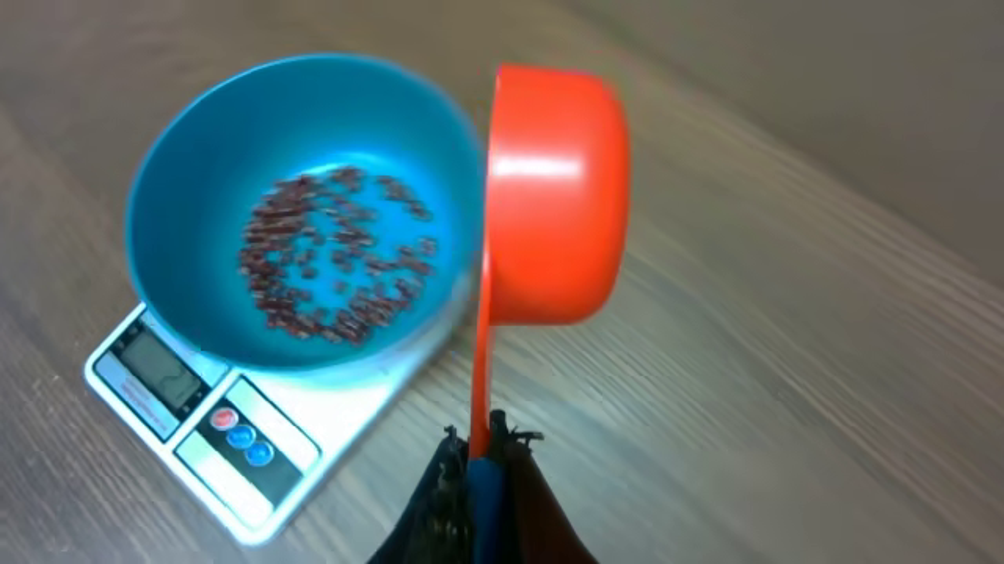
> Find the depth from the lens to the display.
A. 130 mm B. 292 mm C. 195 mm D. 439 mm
B
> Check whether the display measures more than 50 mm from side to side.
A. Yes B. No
B
